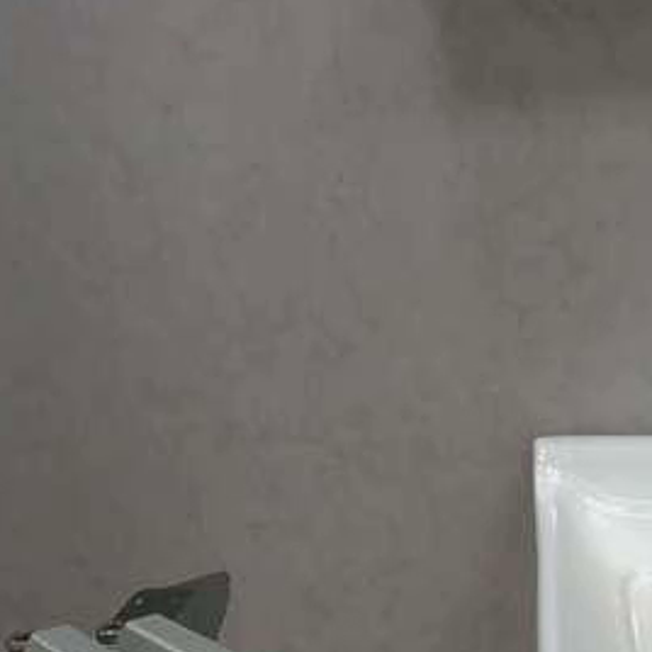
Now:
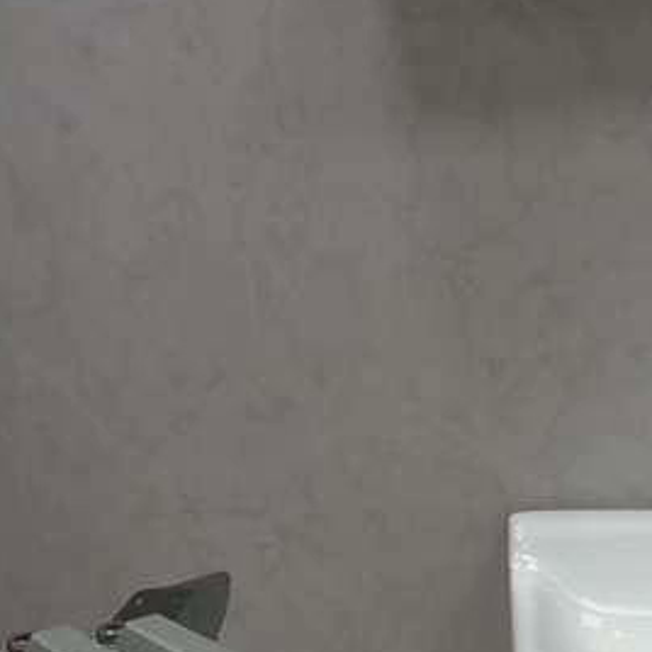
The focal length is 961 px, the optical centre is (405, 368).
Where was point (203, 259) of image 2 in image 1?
[279, 222]
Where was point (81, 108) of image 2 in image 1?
[181, 96]
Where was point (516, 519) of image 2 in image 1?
[540, 442]
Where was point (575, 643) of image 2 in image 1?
[593, 544]
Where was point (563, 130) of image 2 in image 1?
[580, 114]
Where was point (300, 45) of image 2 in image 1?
[364, 44]
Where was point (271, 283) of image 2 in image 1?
[335, 242]
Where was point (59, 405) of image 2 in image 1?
[155, 345]
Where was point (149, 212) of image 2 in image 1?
[235, 183]
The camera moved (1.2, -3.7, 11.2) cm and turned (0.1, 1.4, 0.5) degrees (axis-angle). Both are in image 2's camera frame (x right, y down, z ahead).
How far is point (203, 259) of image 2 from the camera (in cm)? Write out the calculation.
Match in image 1: (279, 222)
Lens distortion: small
Corrected for the turn = (279, 222) rotated by (-0.1, -1.4, -0.5) degrees = (254, 224)
Parallax in x = 254 - 203 = 51 px
Pixels from centre = 254 - 405 = -151 px
Depth = (focal length · move right - pixels from centre · move ahead) / parallax = (961 · 1.2 - (-151) · 11.2) / 51 = (1153.2 - (-1691.2)) / 51 = 2844.4 / 51 = 55.8 cm
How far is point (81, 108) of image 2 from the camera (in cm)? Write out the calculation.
Match in image 1: (181, 96)
Lens distortion: small
Corrected for the turn = (181, 96) rotated by (-0.1, -1.4, -0.5) degrees = (154, 98)
Parallax in x = 154 - 81 = 73 px
Pixels from centre = 154 - 405 = -251 px
Depth = (focal length · move right - pixels from centre · move ahead) / parallax = (961 · 1.2 - (-251) · 11.2) / 73 = (1153.2 - (-2811.2)) / 73 = 3964.4 / 73 = 54.3 cm
